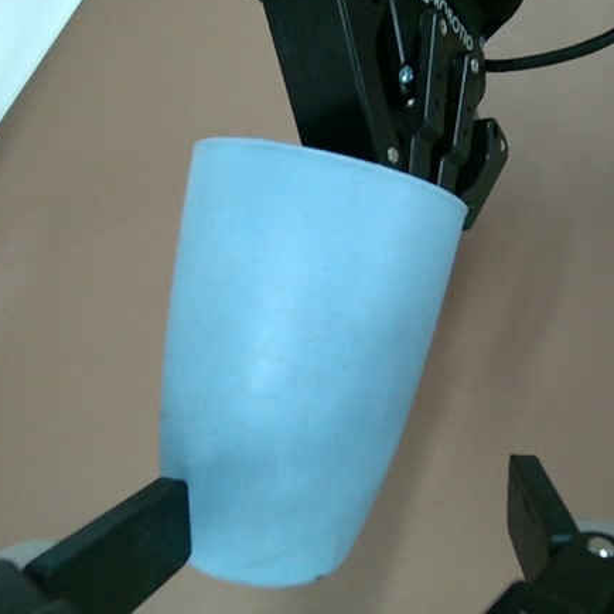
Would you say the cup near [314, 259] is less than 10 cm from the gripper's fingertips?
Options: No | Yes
Yes
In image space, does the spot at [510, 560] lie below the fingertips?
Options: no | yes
yes
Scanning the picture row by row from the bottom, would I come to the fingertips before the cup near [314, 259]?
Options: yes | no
yes
